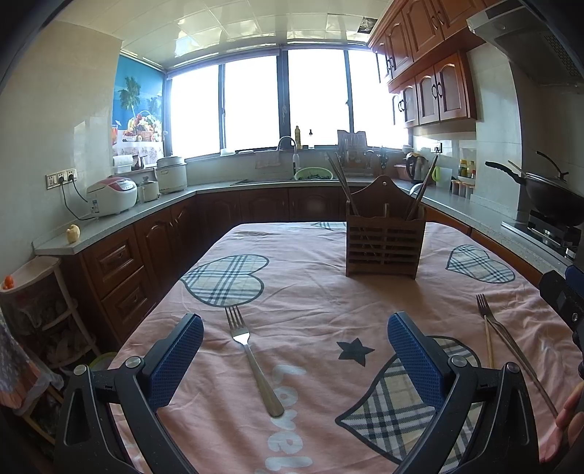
i need the depth for the point at x=432, y=96
Reply in plain English. Answer: The point at x=432, y=96 is at a depth of 45.6 inches.
What's the distance from my viewpoint to the steel fork at x=252, y=359? Reply in plain English. Answer: The steel fork at x=252, y=359 lies at roughly 9.8 inches from the camera.
When you look at this photo, can you tell me which of the two, the point at x=431, y=89 or the point at x=279, y=232, is positioned farther away from the camera that took it? Reply in plain English. Answer: Between the point at x=279, y=232 and the point at x=431, y=89, the one that lies farther from the camera is the point at x=431, y=89.
Find a wooden utensil holder. Give the pixel, then the depth in inches. Answer: x=383, y=243, 14.7 inches
